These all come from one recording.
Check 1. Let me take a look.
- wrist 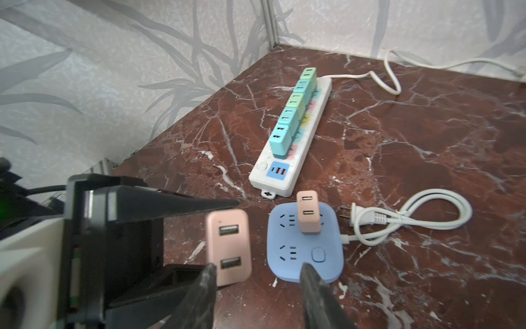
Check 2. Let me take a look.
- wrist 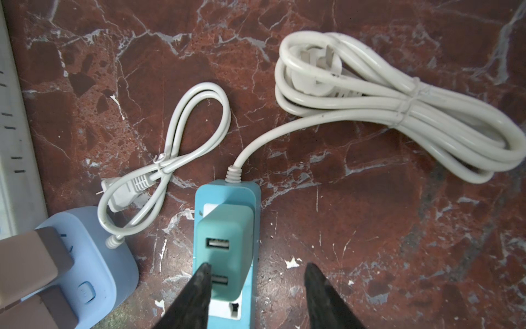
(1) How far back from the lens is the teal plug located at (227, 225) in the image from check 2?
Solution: ~10.3 centimetres
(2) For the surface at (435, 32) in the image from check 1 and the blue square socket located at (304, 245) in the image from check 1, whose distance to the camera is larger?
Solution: the surface at (435, 32) in the image from check 1
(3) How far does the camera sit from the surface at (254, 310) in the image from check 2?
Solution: ~16.0 centimetres
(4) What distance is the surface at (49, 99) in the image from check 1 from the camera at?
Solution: ~46.6 centimetres
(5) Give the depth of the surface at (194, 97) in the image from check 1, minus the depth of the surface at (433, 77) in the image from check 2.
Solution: 53.3 centimetres
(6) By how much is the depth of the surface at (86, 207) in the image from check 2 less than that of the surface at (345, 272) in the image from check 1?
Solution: 6.2 centimetres
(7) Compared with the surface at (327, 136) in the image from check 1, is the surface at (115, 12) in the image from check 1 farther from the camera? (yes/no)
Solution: yes
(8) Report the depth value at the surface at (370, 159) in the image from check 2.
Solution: ~15.6 centimetres
